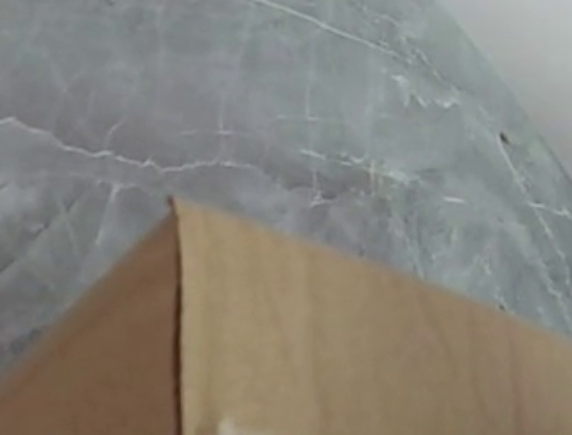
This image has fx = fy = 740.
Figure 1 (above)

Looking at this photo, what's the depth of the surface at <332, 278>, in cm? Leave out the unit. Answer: 12
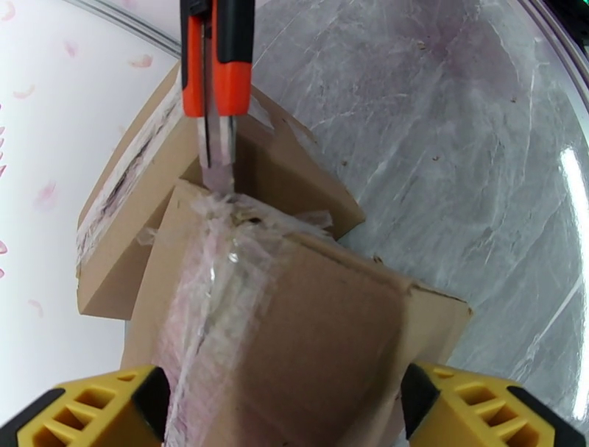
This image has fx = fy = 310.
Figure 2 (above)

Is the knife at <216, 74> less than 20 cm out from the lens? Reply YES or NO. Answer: YES
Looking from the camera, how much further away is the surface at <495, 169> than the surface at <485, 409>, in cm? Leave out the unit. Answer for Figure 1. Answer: 35
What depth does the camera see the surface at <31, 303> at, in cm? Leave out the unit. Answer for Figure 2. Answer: 37
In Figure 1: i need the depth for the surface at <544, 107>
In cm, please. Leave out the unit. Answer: 60
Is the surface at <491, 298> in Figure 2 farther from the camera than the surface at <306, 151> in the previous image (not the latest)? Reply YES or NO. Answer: NO
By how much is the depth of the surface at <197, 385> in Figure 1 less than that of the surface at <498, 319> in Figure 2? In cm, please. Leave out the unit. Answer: 8
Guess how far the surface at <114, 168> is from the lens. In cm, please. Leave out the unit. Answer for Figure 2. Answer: 23
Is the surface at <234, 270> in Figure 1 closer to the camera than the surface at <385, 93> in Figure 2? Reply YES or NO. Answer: YES
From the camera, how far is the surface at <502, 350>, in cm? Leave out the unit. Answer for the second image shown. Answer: 16
